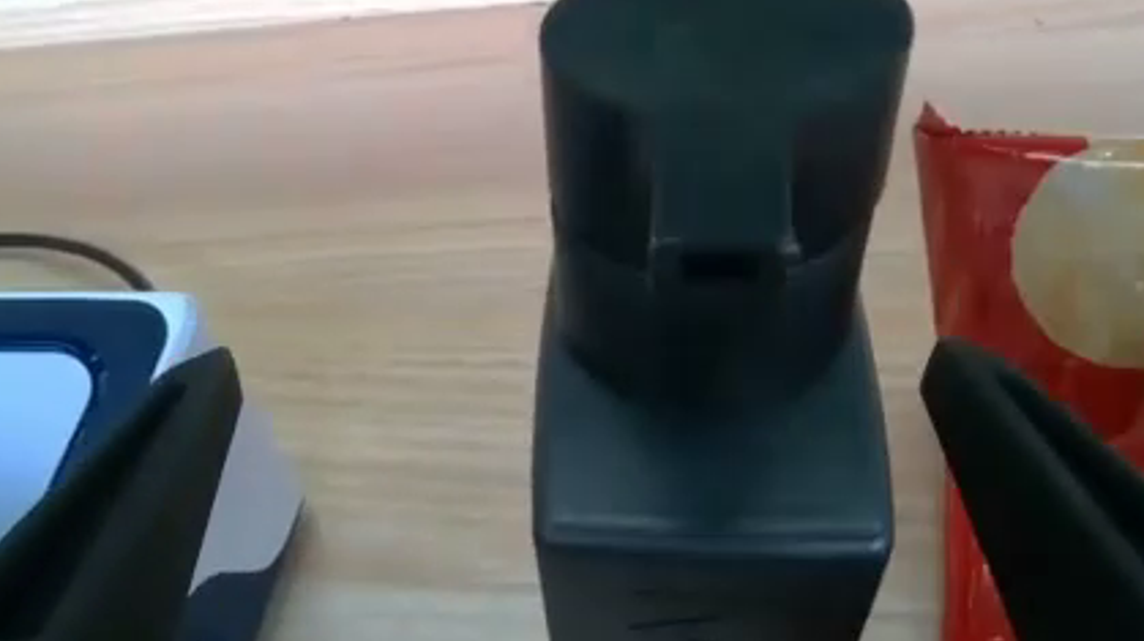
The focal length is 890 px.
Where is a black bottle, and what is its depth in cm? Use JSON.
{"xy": [722, 47], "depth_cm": 7.1}
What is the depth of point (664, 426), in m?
0.088
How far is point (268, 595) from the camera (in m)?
0.203
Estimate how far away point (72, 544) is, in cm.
8.8
